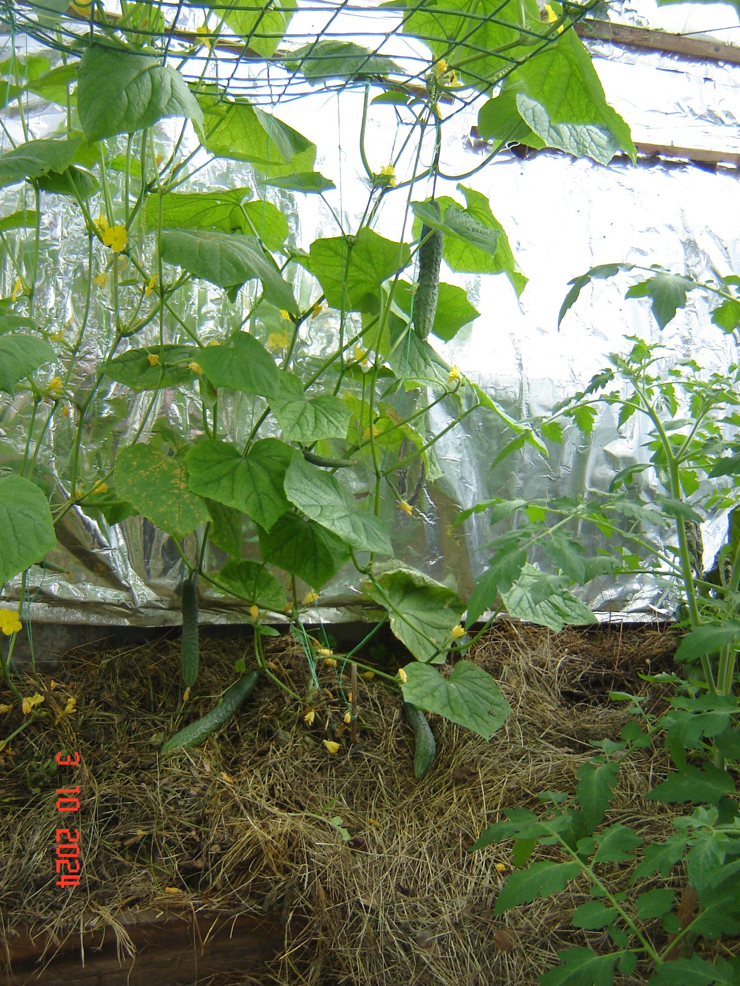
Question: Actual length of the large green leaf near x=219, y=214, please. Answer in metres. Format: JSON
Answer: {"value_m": 0.20}

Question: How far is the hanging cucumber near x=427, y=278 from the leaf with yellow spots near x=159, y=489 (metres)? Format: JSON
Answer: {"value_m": 0.45}

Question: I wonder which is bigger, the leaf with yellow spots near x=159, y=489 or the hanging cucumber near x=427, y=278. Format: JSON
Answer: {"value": "hanging cucumber"}

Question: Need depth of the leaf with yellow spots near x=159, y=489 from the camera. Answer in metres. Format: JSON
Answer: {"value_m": 1.23}

